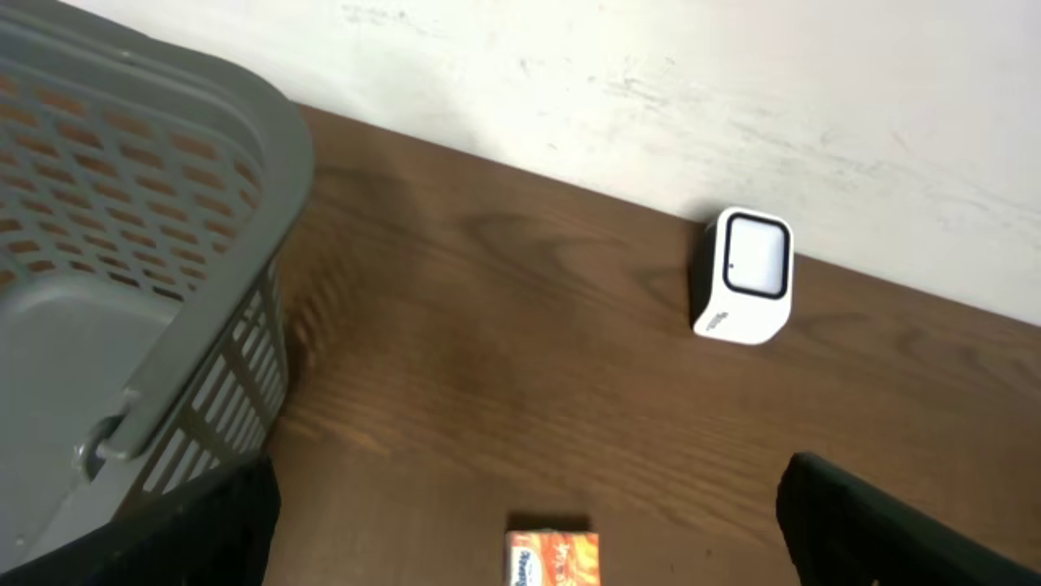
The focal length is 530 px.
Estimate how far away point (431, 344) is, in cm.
49.9
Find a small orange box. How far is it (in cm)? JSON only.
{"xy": [553, 559], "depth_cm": 40.3}
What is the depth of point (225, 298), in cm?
20.2
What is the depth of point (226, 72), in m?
0.25
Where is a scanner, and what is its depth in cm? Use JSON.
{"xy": [749, 277], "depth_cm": 53.1}
